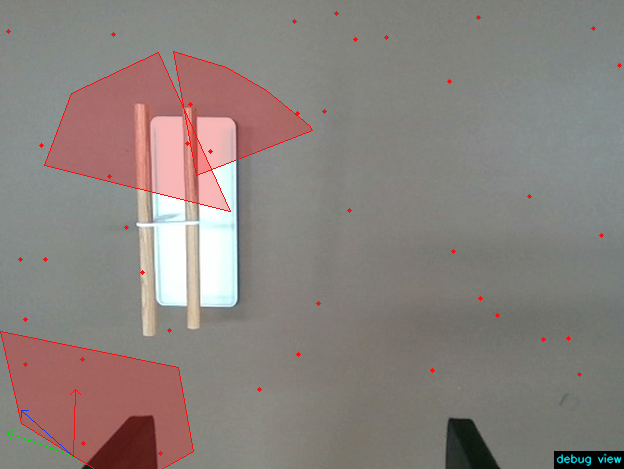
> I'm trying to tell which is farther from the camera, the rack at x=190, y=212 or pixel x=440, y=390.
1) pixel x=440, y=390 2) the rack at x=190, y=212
1
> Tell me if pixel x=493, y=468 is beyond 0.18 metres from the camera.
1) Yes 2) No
2
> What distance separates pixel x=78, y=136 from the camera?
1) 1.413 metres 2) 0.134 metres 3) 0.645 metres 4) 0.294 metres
3
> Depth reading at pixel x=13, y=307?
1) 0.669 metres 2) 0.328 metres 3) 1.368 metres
1
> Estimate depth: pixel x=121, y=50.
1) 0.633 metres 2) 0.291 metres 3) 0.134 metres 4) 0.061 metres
1
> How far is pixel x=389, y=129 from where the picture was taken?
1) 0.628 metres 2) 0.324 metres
1
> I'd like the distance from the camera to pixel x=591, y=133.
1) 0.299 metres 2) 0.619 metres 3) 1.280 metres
2
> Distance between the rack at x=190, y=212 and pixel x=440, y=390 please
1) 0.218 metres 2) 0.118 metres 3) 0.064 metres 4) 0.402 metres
4
